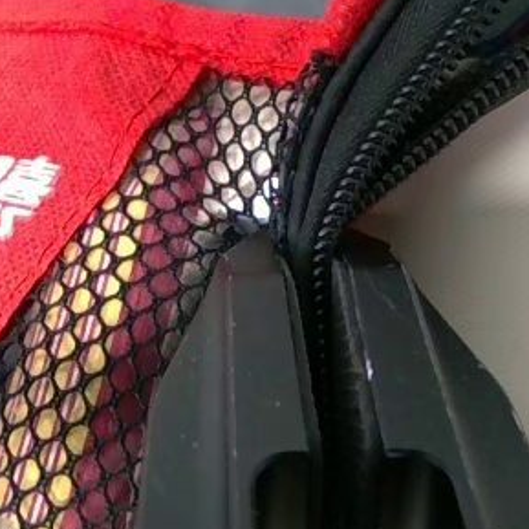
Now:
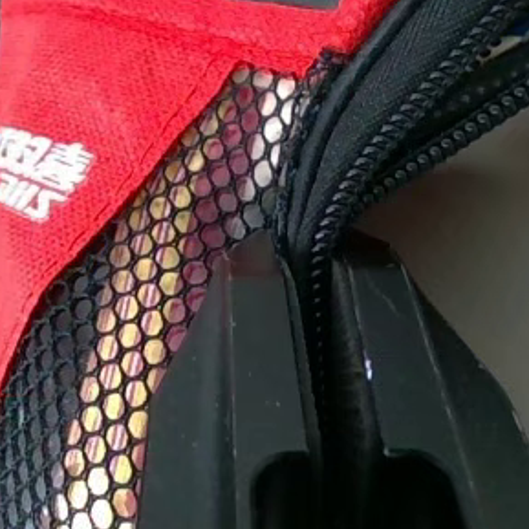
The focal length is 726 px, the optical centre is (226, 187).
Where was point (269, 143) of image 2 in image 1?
moved
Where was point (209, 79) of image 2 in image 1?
moved
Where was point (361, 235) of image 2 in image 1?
on the gripper
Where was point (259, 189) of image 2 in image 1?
moved
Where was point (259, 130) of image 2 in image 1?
moved
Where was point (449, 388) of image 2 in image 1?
on the gripper
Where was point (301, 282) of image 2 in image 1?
on the gripper
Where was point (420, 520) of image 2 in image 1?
on the gripper
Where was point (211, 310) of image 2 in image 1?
on the gripper
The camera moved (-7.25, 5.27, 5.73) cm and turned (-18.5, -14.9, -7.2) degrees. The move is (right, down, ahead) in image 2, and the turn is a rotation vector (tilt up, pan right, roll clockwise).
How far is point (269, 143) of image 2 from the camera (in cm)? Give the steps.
Same point in image 1: it moved, so can't triangulate
Depth by eye ≈ 9.6 cm
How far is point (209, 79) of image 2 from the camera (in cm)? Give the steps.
Same point in image 1: it moved, so can't triangulate
Depth by eye ≈ 10.7 cm
